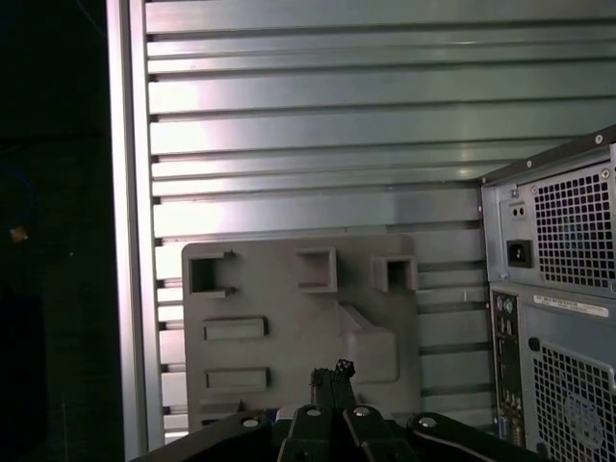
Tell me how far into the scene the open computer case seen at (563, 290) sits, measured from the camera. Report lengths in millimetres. 278 millimetres
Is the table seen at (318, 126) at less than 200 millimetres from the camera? no
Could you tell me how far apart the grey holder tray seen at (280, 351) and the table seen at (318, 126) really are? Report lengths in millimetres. 217 millimetres
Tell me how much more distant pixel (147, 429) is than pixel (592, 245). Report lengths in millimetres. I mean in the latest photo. 109 millimetres
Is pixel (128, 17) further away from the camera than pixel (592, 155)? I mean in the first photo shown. yes
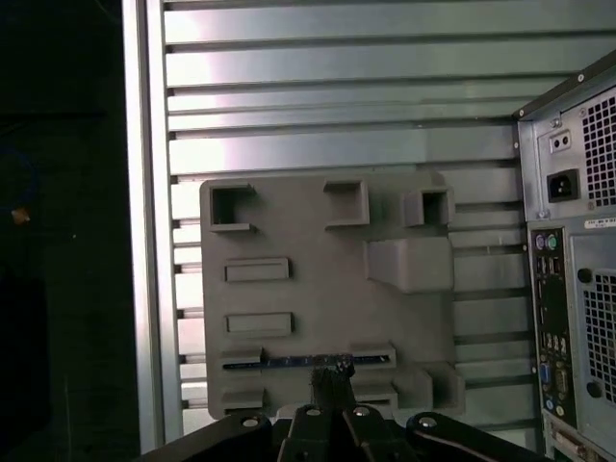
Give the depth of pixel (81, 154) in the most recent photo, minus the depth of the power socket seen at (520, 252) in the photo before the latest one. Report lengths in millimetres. 820 millimetres
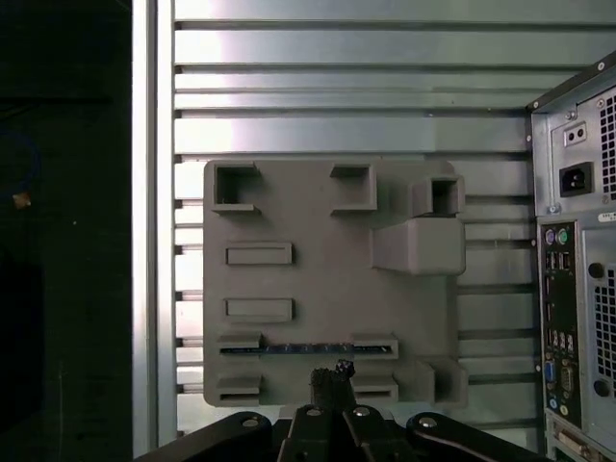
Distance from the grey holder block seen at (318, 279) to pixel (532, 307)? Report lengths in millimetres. 194 millimetres
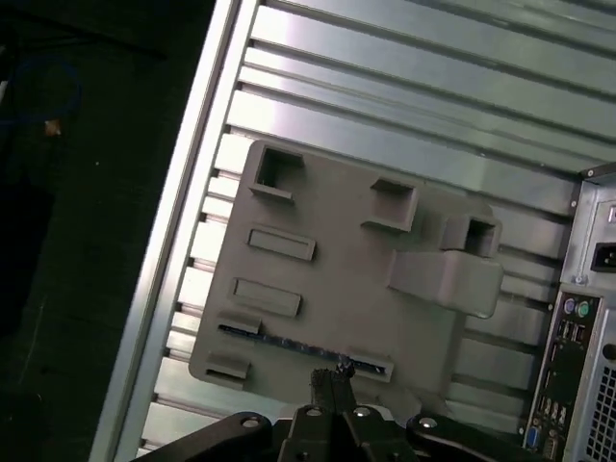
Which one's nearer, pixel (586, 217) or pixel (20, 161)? pixel (586, 217)
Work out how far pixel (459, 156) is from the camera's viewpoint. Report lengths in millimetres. 335 millimetres
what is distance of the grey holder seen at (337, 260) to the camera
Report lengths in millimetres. 322 millimetres
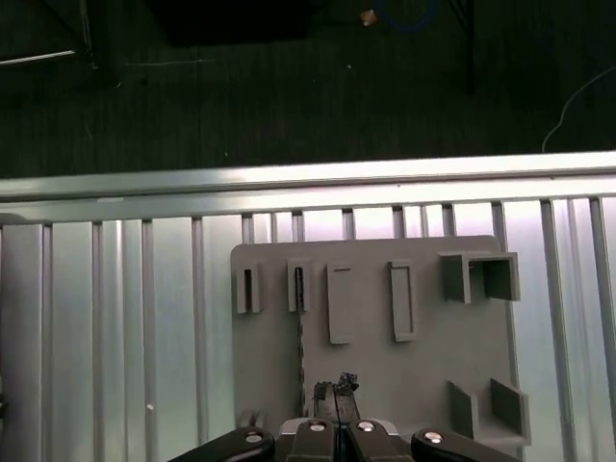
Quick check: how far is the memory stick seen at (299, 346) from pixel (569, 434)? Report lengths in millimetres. 220 millimetres
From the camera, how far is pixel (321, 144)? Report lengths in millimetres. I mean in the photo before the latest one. 332 millimetres
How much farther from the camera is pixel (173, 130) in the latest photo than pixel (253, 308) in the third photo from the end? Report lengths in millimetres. 824 millimetres
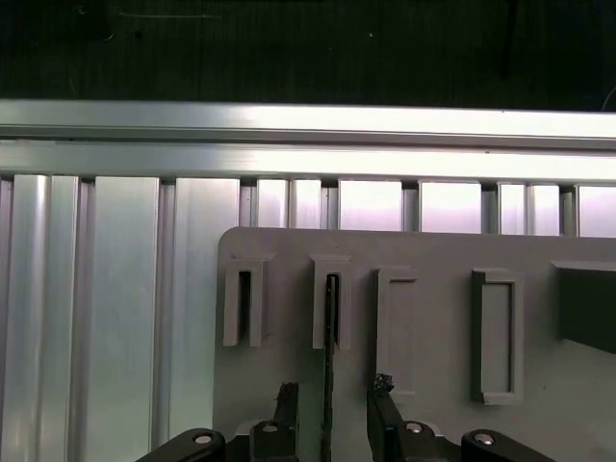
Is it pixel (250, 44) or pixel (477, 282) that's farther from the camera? pixel (250, 44)
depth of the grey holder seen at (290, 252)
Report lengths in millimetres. 178 millimetres
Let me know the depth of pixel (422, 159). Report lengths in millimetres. 188 millimetres
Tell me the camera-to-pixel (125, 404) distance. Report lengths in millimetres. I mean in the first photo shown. 355 millimetres
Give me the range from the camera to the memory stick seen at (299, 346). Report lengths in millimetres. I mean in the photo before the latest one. 271 millimetres
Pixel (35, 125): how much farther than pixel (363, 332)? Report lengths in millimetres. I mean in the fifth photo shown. 861 millimetres
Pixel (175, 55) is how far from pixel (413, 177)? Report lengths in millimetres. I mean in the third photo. 236 millimetres
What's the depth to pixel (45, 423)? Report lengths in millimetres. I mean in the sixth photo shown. 180 millimetres
